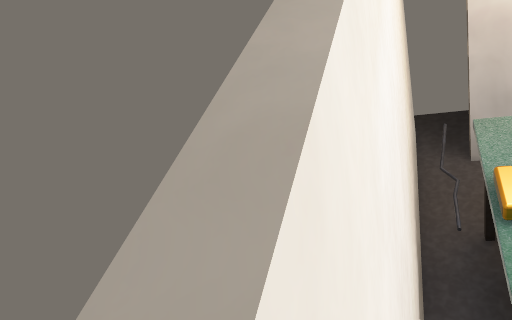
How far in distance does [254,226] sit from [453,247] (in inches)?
107.73

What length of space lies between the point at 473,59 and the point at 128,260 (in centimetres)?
303.5

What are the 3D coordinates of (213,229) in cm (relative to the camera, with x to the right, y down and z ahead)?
(-2.5, 4.1, 29.1)

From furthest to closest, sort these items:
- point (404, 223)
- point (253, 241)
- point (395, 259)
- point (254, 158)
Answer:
point (404, 223) > point (395, 259) > point (254, 158) > point (253, 241)

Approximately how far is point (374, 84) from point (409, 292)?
0.794m

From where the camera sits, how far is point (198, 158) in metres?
0.365

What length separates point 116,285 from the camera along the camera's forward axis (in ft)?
0.893

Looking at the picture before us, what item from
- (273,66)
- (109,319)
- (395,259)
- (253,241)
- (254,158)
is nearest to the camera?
(109,319)

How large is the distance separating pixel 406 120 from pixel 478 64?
1070 millimetres

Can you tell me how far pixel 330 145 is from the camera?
43.7 cm

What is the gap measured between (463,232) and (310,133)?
2743 mm

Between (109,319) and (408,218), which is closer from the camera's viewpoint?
(109,319)

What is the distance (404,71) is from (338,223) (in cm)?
212.0

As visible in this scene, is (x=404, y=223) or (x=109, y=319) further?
(x=404, y=223)

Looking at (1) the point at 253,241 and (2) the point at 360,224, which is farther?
(2) the point at 360,224

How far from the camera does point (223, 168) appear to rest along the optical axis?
0.344 meters

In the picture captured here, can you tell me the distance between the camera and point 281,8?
62.3 cm

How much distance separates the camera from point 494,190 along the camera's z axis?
197.8cm

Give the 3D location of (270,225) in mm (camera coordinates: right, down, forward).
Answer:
(8, 38, 281)

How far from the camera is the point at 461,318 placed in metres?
2.370

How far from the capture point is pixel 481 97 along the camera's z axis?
303.7 cm

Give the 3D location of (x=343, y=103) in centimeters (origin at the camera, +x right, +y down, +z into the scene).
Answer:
(9.4, -6.1, 52.5)

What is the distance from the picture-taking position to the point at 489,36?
2813 mm
